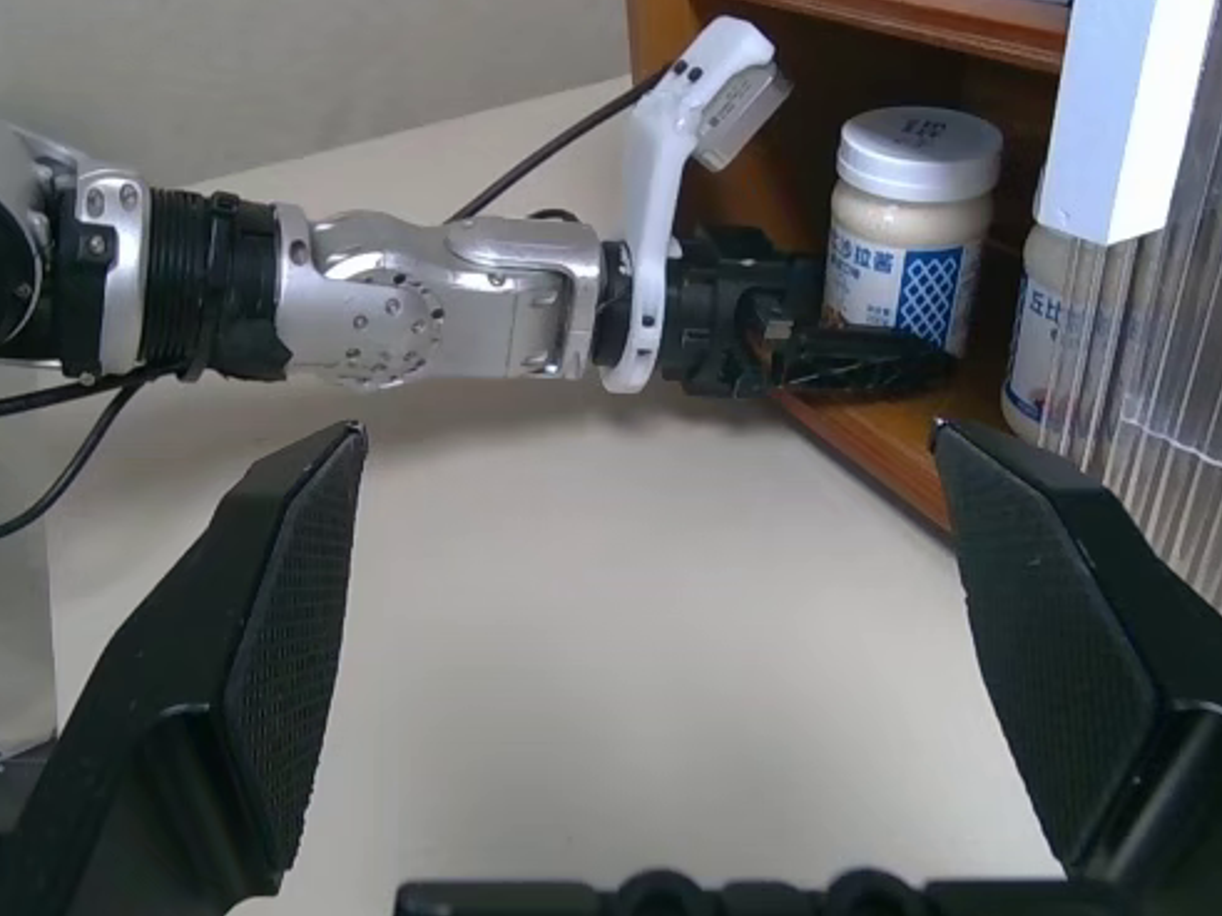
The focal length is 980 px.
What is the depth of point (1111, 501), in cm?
8.4
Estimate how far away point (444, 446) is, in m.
0.40
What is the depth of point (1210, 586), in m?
0.23
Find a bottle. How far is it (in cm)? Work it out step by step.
Pixel: (917, 168)
Edges: (894, 325), (926, 108)
Apparent span = √((926 − 894)² + (325 − 108)²) = 219 px
Real span ≈ 7.7 cm
Depth = focal length × real span ÷ apparent span = 980 × 7.7 ÷ 219 = 34.5 cm
